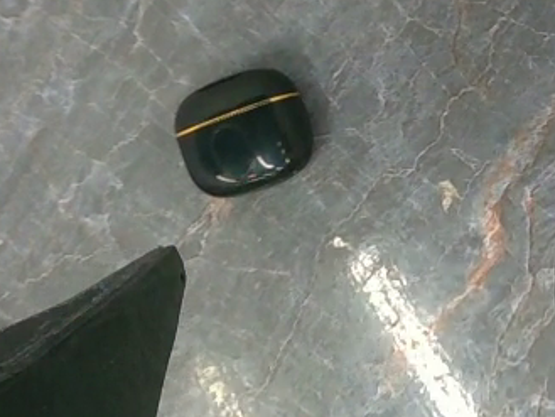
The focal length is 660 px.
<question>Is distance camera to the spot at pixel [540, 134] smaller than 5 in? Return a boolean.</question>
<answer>False</answer>
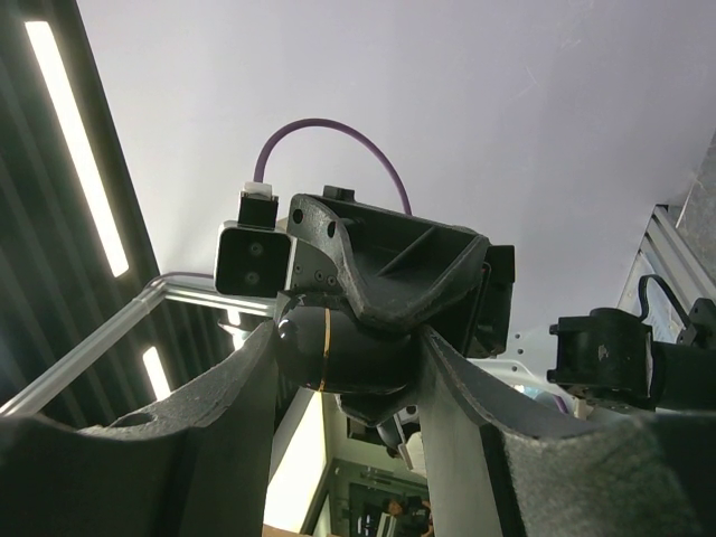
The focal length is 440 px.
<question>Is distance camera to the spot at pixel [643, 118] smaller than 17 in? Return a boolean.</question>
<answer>False</answer>
